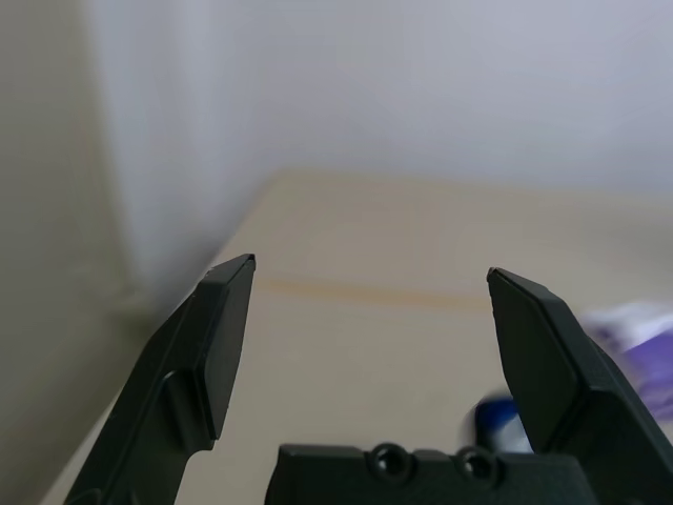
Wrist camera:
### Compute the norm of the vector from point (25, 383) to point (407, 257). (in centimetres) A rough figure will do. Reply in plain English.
They're about 73 cm apart.

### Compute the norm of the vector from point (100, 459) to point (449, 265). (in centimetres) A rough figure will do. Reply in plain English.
They're about 62 cm apart.

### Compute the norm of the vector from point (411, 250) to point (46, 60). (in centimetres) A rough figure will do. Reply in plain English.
They're about 72 cm apart.

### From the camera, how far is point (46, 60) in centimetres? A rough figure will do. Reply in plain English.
Approximately 73 cm.

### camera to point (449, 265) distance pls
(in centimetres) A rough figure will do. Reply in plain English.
It's about 64 cm away.

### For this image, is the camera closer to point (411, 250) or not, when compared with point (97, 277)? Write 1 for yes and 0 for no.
1

